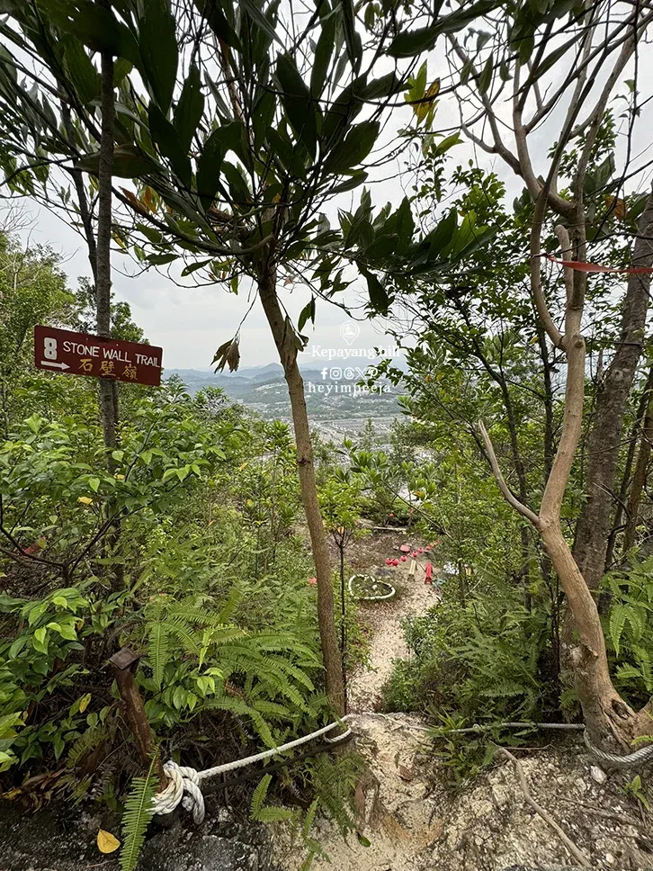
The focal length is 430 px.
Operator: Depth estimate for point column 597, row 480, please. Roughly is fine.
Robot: That's 2.3 metres.
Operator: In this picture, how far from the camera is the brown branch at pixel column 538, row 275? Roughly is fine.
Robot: It's roughly 2.0 metres from the lens.
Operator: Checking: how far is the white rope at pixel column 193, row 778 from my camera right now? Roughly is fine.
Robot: I'd say 1.6 metres.
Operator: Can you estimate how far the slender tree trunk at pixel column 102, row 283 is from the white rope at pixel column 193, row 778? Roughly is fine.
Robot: It's about 1.9 metres.
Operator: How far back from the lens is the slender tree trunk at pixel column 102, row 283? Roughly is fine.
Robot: Approximately 1.7 metres.
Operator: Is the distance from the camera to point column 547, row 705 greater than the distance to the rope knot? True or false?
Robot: True
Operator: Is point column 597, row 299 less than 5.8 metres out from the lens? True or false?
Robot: True
